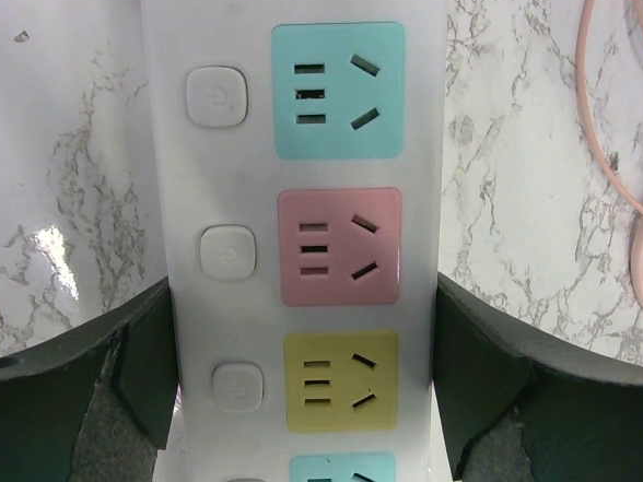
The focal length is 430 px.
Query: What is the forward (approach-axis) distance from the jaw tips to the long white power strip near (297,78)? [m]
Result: 0.018
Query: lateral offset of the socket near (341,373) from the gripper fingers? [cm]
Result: right 1.0
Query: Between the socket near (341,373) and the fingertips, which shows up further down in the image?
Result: The socket near (341,373)
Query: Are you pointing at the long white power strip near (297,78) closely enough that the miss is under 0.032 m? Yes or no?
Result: No
